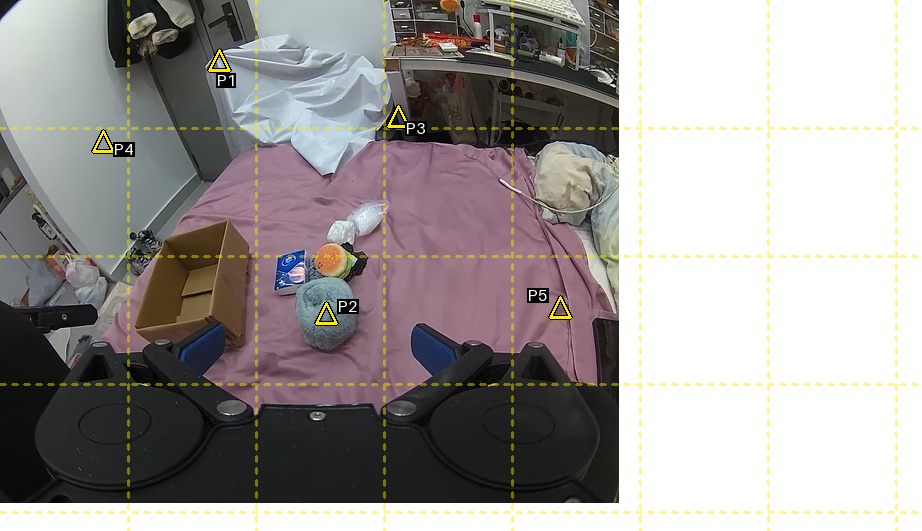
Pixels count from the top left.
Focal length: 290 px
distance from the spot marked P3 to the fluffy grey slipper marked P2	760 mm
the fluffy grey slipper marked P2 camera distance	355 mm
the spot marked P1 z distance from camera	798 mm
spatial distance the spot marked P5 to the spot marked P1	1138 mm
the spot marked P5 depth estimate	311 mm
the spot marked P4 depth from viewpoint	1165 mm
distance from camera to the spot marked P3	842 mm
